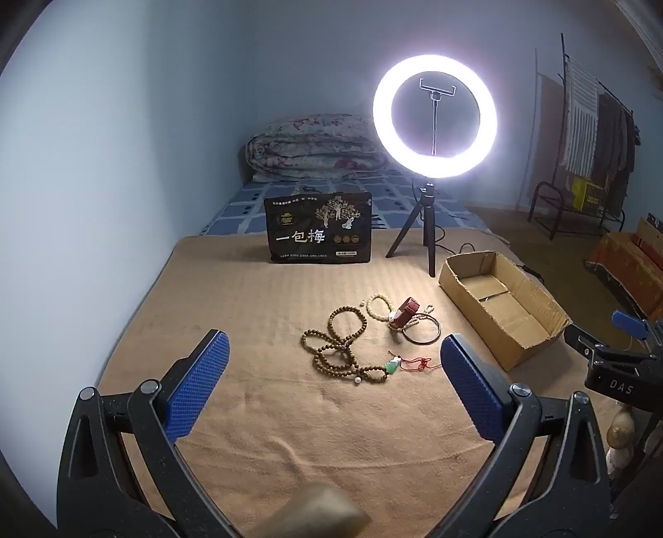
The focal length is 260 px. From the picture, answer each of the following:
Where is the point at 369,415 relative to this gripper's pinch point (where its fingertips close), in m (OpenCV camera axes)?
(0.049, 0.166, 0.155)

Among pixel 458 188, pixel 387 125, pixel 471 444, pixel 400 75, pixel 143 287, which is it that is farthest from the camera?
pixel 458 188

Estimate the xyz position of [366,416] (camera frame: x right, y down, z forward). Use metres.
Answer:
(0.045, 0.201, 0.284)

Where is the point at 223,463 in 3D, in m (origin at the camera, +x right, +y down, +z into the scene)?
(-0.133, 0.248, 0.217)

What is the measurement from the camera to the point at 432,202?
51.7cm

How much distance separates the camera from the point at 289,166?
1166mm

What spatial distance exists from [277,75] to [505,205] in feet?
6.79

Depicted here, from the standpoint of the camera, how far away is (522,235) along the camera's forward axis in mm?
1451

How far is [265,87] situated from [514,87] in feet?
6.13

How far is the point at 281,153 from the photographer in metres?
1.13

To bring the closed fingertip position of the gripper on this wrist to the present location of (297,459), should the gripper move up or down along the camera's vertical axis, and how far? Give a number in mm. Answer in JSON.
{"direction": "down", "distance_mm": 202}

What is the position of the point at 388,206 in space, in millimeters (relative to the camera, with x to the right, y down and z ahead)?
(208, -202, 923)

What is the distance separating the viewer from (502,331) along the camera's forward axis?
31.5cm

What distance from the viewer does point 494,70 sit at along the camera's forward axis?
121.8 centimetres

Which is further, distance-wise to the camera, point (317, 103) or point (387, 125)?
point (317, 103)

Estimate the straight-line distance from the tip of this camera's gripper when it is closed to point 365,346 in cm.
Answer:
28.0

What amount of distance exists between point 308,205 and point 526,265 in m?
1.32

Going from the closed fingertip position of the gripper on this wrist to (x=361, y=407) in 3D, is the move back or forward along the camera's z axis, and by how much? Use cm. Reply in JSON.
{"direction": "forward", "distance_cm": 16.7}

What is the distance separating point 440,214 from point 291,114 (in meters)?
1.12

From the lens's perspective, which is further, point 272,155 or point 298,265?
point 272,155

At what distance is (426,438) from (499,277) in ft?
1.35

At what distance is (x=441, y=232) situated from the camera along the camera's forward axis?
0.72 meters

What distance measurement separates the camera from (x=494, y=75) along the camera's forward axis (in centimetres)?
124.2

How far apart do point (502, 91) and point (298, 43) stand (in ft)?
5.03

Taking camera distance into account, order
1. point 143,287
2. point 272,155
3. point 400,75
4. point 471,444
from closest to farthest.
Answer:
1. point 471,444
2. point 400,75
3. point 143,287
4. point 272,155

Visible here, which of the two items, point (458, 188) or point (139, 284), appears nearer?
point (139, 284)

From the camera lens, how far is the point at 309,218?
21.96 inches
